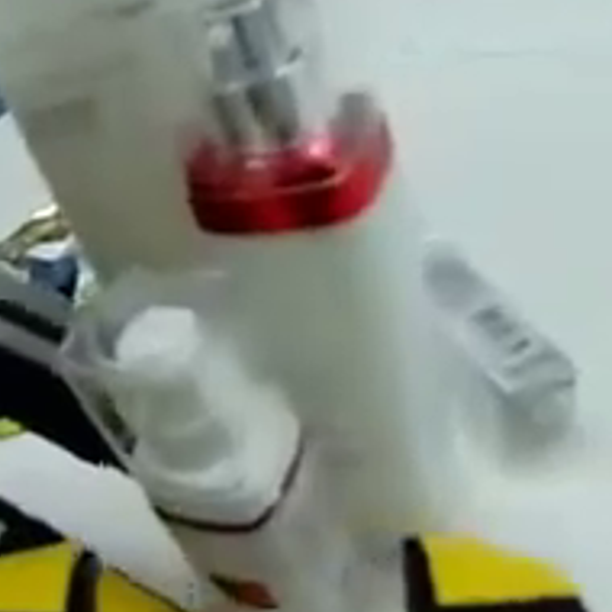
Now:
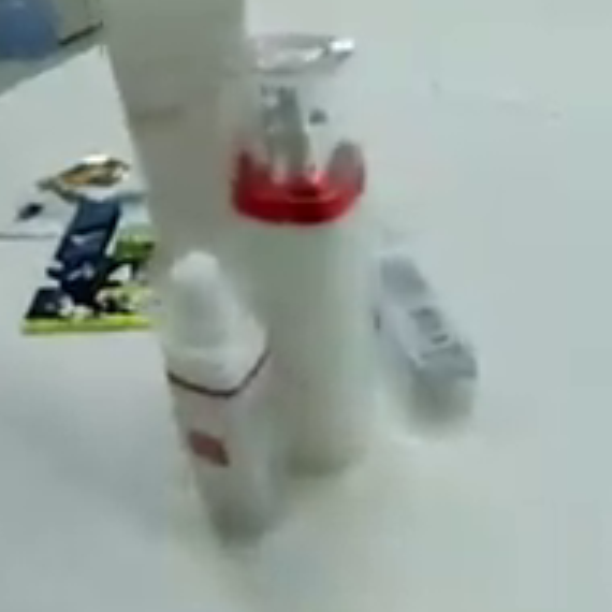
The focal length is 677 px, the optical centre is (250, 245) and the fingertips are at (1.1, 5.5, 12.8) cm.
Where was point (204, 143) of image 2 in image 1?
[137, 140]
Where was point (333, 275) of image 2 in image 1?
[366, 289]
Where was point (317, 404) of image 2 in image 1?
[382, 475]
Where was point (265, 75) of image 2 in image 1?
[204, 3]
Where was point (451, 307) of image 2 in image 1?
[517, 303]
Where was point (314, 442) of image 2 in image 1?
[389, 525]
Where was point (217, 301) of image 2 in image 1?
[207, 384]
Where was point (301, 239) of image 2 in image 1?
[312, 248]
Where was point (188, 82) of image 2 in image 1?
[92, 57]
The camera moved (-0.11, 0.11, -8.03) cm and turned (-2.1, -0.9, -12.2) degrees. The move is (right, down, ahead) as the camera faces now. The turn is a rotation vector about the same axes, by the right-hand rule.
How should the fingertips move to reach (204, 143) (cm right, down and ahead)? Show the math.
Same point in image 1: (137, 140)
Lens distortion: small
Corrected for the turn = (137, 140) rotated by (2.1, 0.9, 12.2) degrees = (175, 94)
Parallax in y = 94 - 143 = -49 px
Pixels from centre = 94 - 245 = -151 px
Depth = (focal length · move down - pixels from centre · move ahead) / parallax = (677 · 0.11 - (-151) · (-8.03)) / (-49) = (74.47 - 1212.53) / (-49) = -1138.06 / (-49) = 23.2 cm
Right of the camera = (x - centre x) · depth / focal length = (204 - 250) · 23.2 / 677 = -1.6 cm
Down from the camera = (y - centre y) · depth / focal length = (143 - 245) · 23.2 / 677 = -3.5 cm
From the fingertips = (right, down, depth) - fingertips = (-1.6, -3.5, 23.2) - (1.1, 5.5, 12.8) = (-2.7, -9.0, 10.4) cm
Would the fingertips close on that exact spot? no
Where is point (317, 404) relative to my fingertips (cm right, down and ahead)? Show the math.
Same point in image 1: (382, 475)
Lens distortion: too large to triangulate
Depth by eye ≈ 24.4 cm
Right of the camera ≈ 2.5 cm
Down from the camera ≈ 5.9 cm
From the fingertips = (right, down, depth) - fingertips = (2.5, 5.9, 24.4) - (1.1, 5.5, 12.8) = (1.4, 0.4, 11.6) cm
Would the fingertips close on that exact spot? no
